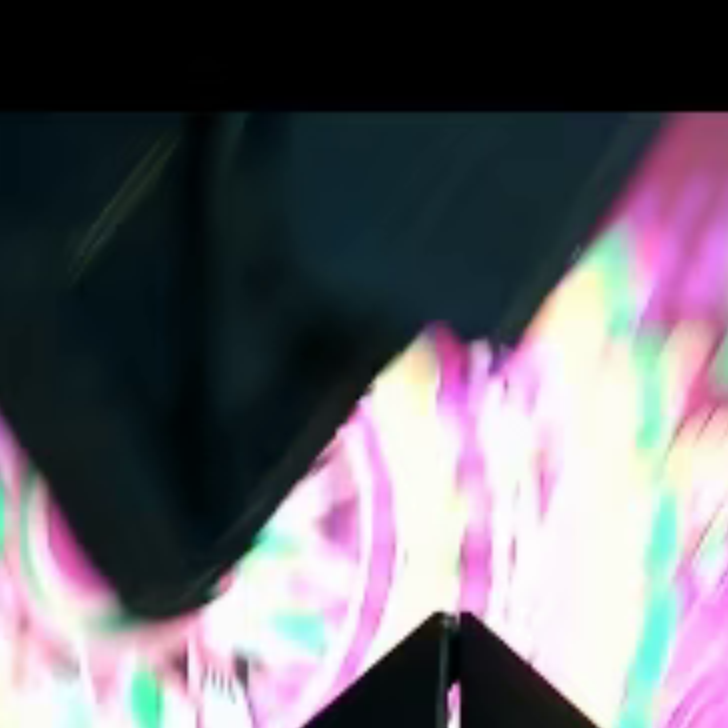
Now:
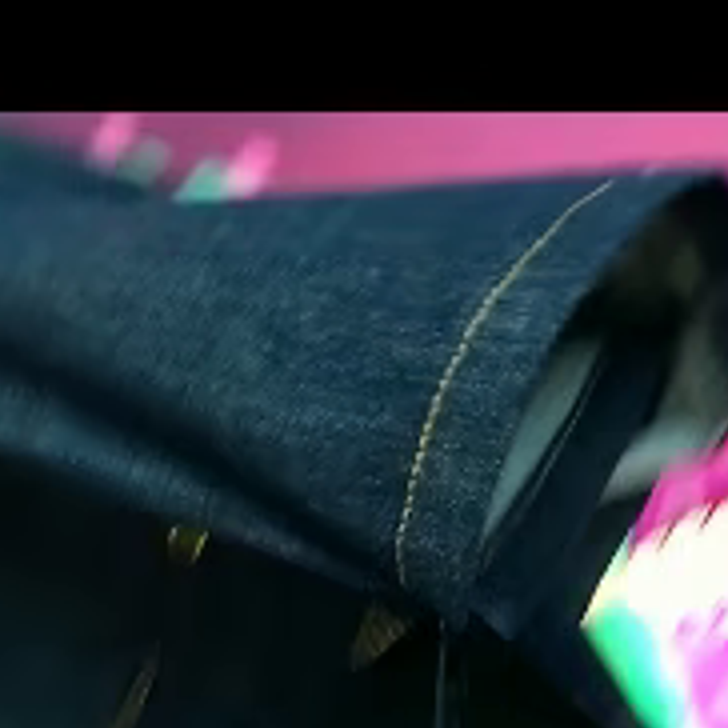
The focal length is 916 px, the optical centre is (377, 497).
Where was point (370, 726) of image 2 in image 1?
on the gripper
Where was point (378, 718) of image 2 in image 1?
on the gripper
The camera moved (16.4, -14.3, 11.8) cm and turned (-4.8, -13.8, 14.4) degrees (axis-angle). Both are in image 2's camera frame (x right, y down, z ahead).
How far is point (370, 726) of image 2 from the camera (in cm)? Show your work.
In image 1: it moves with the camera, so can't triangulate
Depth by eye ≈ 11.7 cm
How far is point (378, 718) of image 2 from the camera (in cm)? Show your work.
In image 1: it moves with the camera, so can't triangulate
Depth by eye ≈ 12.0 cm
